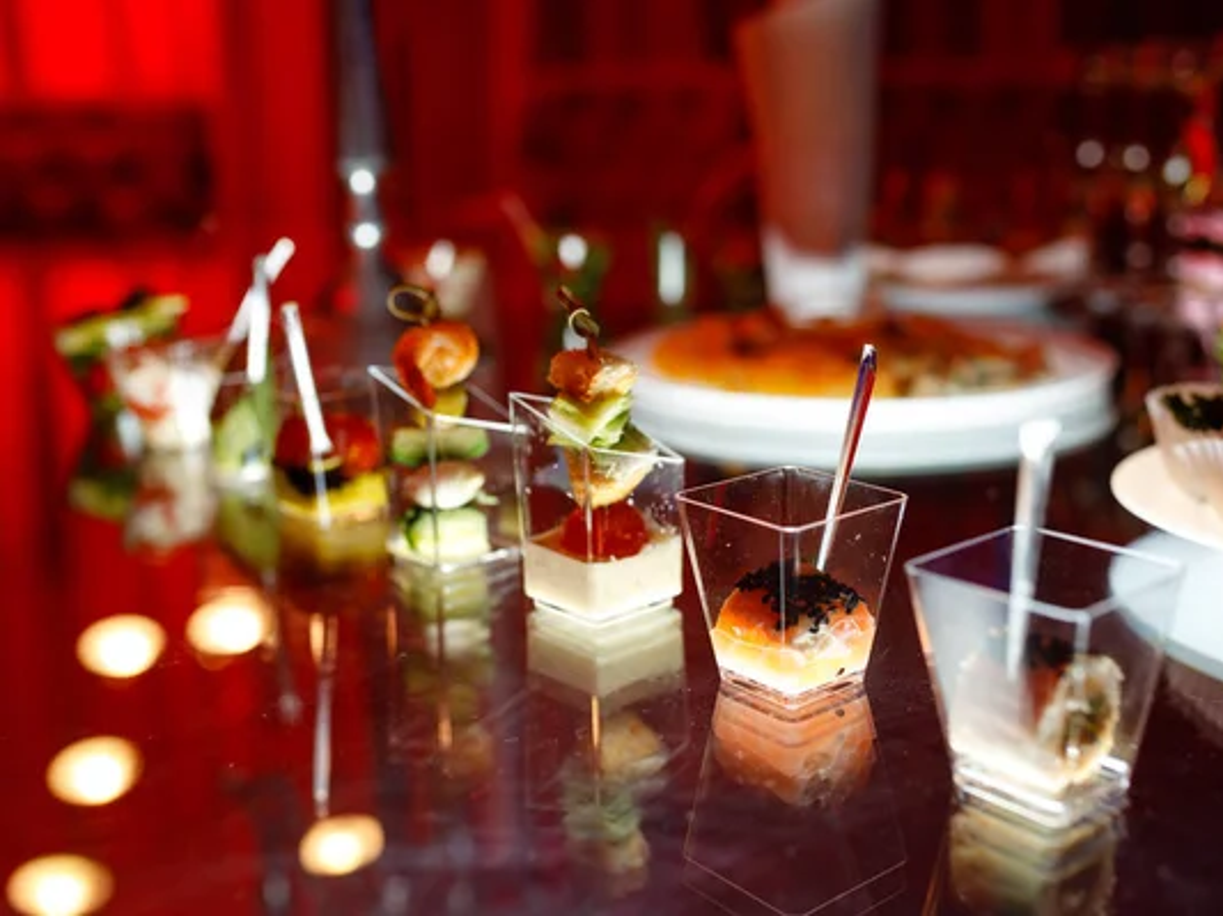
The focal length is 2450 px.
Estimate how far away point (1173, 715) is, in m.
0.58
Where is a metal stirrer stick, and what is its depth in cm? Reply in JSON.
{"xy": [1029, 529], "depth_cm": 54.6}
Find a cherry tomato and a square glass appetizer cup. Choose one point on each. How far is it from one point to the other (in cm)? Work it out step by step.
Cherry tomato: pixel (340, 435), depth ~ 74.6 cm
Square glass appetizer cup: pixel (1042, 666), depth ~ 52.6 cm
Gap in the image plane ~ 18.9 cm
Depth gap = 74.6 - 52.6 = 22.0 cm
Straight-line distance = sqrt(gap in the image plane**2 + depth gap**2) = sqrt(18.9**2 + 22.0**2) = 29.0 cm
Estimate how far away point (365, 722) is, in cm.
59.0
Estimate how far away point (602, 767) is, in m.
0.56
